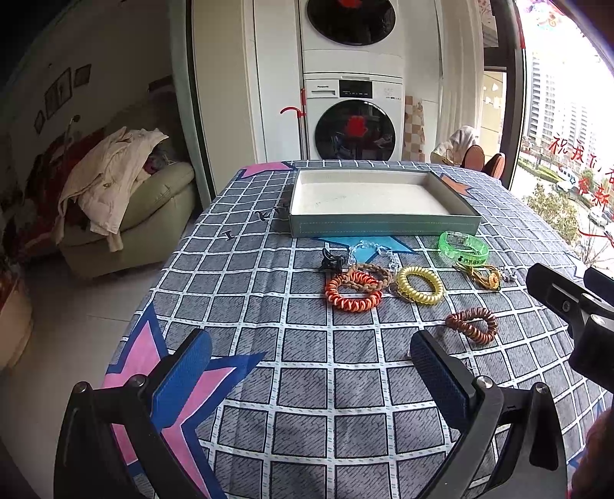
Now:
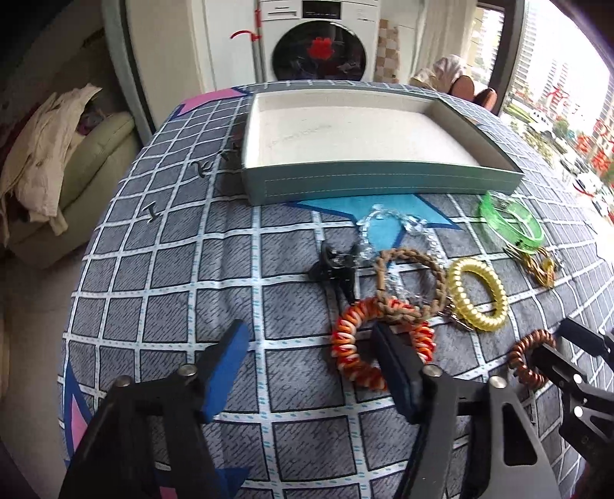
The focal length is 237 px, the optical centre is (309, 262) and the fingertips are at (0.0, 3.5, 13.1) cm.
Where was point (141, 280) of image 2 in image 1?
[220, 266]
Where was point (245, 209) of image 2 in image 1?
[288, 239]
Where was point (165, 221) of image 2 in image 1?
[238, 240]
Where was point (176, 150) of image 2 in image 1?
[243, 202]
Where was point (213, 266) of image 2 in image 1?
[267, 262]
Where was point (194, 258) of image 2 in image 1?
[256, 258]
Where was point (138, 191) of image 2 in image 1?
[217, 222]
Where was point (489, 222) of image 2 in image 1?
[442, 250]
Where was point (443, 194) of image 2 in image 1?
[412, 236]
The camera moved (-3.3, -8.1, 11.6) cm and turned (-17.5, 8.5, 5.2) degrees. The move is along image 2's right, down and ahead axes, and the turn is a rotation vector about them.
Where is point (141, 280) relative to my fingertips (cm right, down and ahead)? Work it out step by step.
In image 1: (220, 266)
Lens distortion: noticeable, but triangulation still works here
With the camera's turn undone = (220, 266) rotated by (17.5, -8.5, -5.2) degrees = (170, 200)
Parallax in y = 200 - 280 = -80 px
Pixels from centre = 200 - 262 = -62 px
Depth = (focal length * move down - pixels from centre * move ahead) / parallax = (237 * (-8.1) - (-62) * 11.6) / (-80) = (-1919.7 - (-719.2)) / (-80) = -1200.5 / (-80) = 15.0 cm
Right of the camera ≈ -13.1 cm
Down from the camera ≈ 1.3 cm
From the fingertips = (right, down, depth) - fingertips = (-13.1, 1.3, 15.0) - (0.0, 3.5, 13.1) = (-13.1, -2.2, 1.9) cm
Between the fingers? no
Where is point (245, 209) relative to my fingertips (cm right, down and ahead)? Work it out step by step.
In image 1: (288, 239)
Lens distortion: small
With the camera's turn undone = (288, 239) rotated by (17.5, -8.5, -5.2) degrees = (243, 163)
Parallax in y = 163 - 209 = -46 px
Pixels from centre = 163 - 262 = -99 px
Depth = (focal length * move down - pixels from centre * move ahead) / parallax = (237 * (-8.1) - (-99) * 11.6) / (-46) = (-1919.7 - (-1148.4)) / (-46) = -771.3 / (-46) = 16.8 cm
Right of the camera ≈ -4.7 cm
Down from the camera ≈ -3.9 cm
From the fingertips = (right, down, depth) - fingertips = (-4.7, -3.9, 16.8) - (0.0, 3.5, 13.1) = (-4.7, -7.4, 3.7) cm
Between the fingers? no
